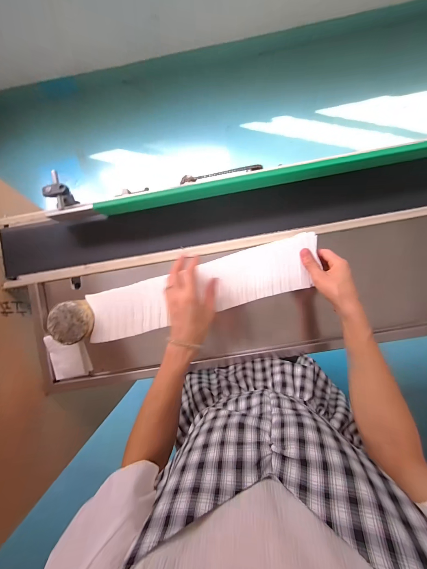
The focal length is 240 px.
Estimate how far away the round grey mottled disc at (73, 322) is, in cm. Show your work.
Endpoints: (46, 322), (94, 322)
Physical size ≈ 9.3 cm
Size in the image = 94 - 46 = 48 px
Distance = focal length × physical size / size in the image = 240 × 9.3 / 48 = 46.5 cm
